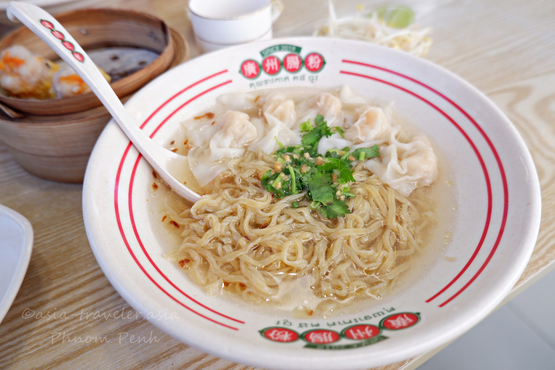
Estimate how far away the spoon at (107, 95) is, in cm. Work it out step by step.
Edges: (12, 1), (199, 198)
Physical span parallel to the image plane: about 16.3 cm
Span in pixels = sqrt((199 - 12)^2 + (198 - 1)^2) = 272 px
Focal length: about 350 px
Distance = focal length * physical span / span in pixels = 350 * 16.3 / 272 = 21.0 cm
